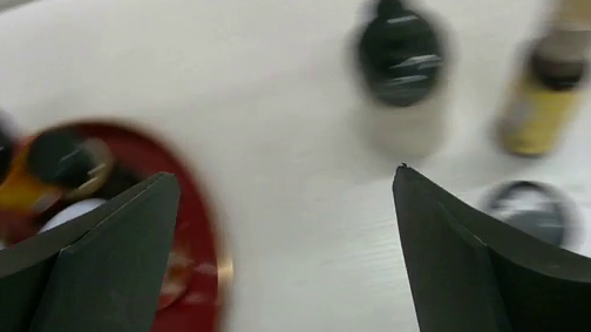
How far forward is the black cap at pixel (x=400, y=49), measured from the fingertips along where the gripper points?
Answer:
111 mm.
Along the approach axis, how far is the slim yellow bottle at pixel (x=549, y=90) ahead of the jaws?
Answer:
87 mm.
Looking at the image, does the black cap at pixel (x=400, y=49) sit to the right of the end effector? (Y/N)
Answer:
Y.
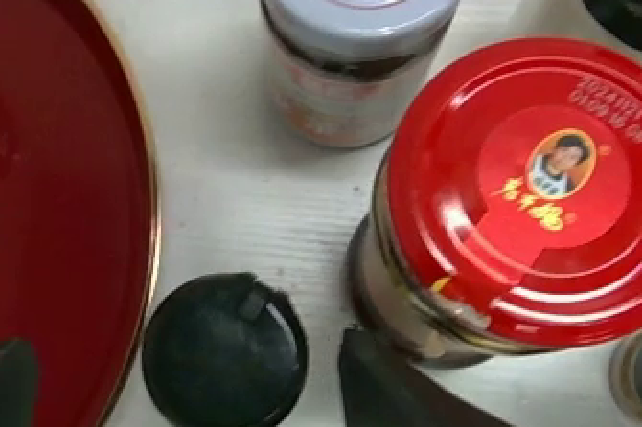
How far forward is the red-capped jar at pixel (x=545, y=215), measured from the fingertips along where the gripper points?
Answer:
21 mm.
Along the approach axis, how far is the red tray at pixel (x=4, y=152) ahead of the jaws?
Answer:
149 mm.
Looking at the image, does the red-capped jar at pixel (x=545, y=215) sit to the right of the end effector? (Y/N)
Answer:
Y.
